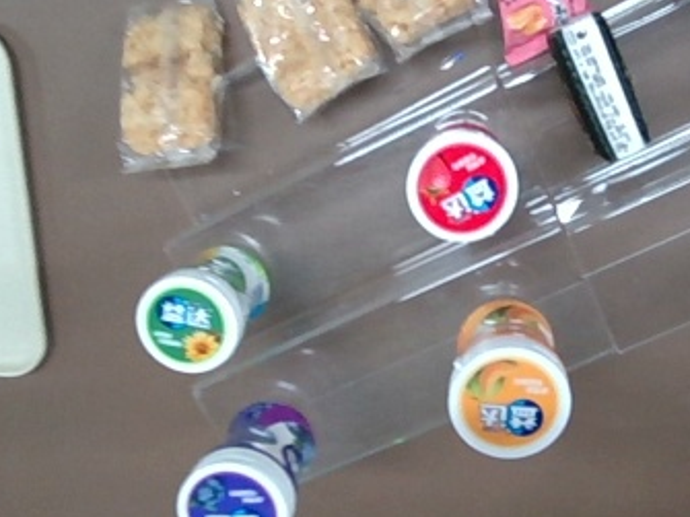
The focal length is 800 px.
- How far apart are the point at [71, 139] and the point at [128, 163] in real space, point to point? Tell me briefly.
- The point at [71, 139] and the point at [128, 163] are 3.5 inches apart.
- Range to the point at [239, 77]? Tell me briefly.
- The camera sees the point at [239, 77] at a depth of 22.3 inches.
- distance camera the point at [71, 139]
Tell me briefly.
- The point at [71, 139] is at a depth of 23.7 inches.
